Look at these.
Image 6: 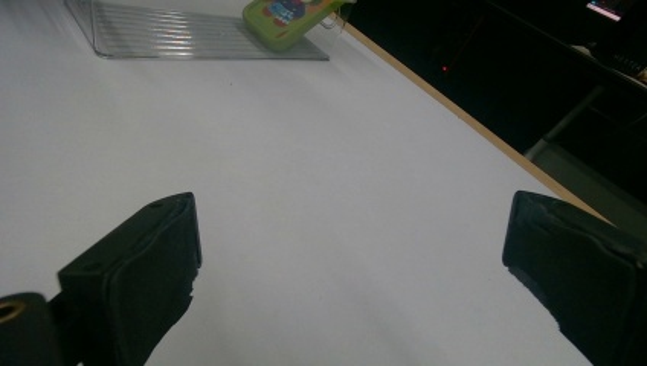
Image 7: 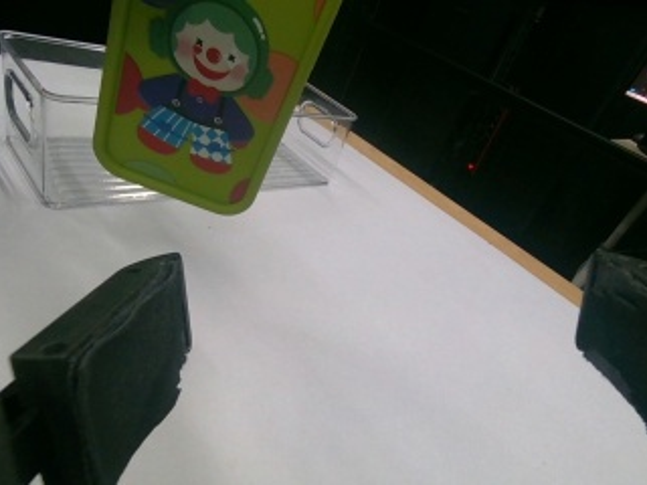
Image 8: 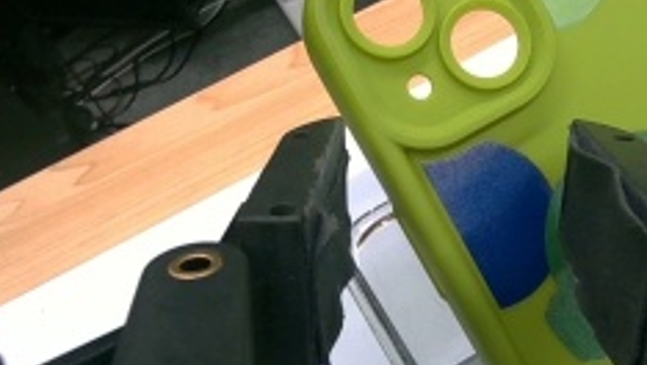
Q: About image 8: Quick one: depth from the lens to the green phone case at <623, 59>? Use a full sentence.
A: The range from the camera to the green phone case at <623, 59> is 10.9 cm.
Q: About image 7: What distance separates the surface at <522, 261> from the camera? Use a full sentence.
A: The depth of the surface at <522, 261> is 50.3 cm.
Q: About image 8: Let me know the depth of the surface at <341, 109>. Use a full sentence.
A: Seen from the camera, the surface at <341, 109> lies at a depth of 10.2 cm.
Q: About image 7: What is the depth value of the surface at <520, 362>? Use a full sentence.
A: The estimated depth of the surface at <520, 362> from the camera is 30.7 cm.
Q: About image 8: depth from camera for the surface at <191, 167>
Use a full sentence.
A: The surface at <191, 167> appears at a camera distance of 28.9 cm.
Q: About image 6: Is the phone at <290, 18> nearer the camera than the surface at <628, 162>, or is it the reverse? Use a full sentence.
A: Between the surface at <628, 162> and the phone at <290, 18>, the nearer to the camera turns out to be the phone at <290, 18>.
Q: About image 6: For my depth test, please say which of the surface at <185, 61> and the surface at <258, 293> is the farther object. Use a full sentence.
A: When the surface at <185, 61> and the surface at <258, 293> are compared by camera distance, the farther is the surface at <185, 61>.
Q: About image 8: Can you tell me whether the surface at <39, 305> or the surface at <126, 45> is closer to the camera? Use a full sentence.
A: Between the surface at <126, 45> and the surface at <39, 305>, the nearer to the camera turns out to be the surface at <39, 305>.
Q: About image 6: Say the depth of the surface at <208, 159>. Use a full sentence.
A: The camera sees the surface at <208, 159> at a depth of 21.4 cm.
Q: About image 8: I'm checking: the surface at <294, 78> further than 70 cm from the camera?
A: no
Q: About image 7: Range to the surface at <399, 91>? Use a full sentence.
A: The distance from the camera to the surface at <399, 91> is 170.1 cm.
